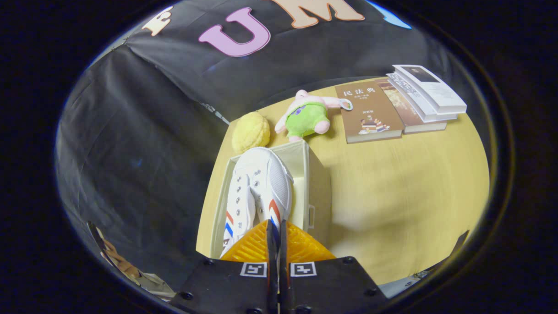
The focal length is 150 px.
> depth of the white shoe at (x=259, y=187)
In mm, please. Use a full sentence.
From the viewpoint of this photo, the white shoe at (x=259, y=187) is 156 millimetres away.
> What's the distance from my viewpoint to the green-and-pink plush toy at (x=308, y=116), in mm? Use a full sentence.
The distance from the camera to the green-and-pink plush toy at (x=308, y=116) is 391 millimetres.
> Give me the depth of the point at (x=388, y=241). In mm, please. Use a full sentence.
From the lens, the point at (x=388, y=241) is about 208 millimetres away.
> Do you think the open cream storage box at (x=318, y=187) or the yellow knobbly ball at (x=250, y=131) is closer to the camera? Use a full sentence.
Between the open cream storage box at (x=318, y=187) and the yellow knobbly ball at (x=250, y=131), the lens is nearest to the open cream storage box.
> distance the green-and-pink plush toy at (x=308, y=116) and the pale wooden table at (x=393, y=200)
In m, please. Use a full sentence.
The vector from the green-and-pink plush toy at (x=308, y=116) to the pale wooden table at (x=393, y=200) has a length of 0.329 metres.
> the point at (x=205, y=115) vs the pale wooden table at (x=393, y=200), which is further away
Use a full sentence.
Comparing the pale wooden table at (x=393, y=200) and the point at (x=205, y=115), the more distant object is the point at (x=205, y=115).
